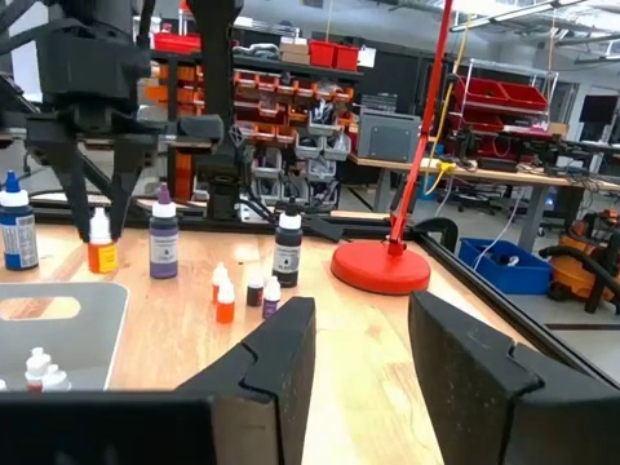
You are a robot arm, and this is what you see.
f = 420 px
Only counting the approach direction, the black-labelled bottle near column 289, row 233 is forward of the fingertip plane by 39.8cm.
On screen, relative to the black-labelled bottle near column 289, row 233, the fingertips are lower.
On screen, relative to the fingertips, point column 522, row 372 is lower.
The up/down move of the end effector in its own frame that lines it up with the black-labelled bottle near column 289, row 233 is 12.4cm down.
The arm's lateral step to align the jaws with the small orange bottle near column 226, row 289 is 11.4cm to the left.
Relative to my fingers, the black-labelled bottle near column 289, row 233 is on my left.
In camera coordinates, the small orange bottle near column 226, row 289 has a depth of 44.8cm.
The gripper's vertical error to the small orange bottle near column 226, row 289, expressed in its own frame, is 15.5cm down.
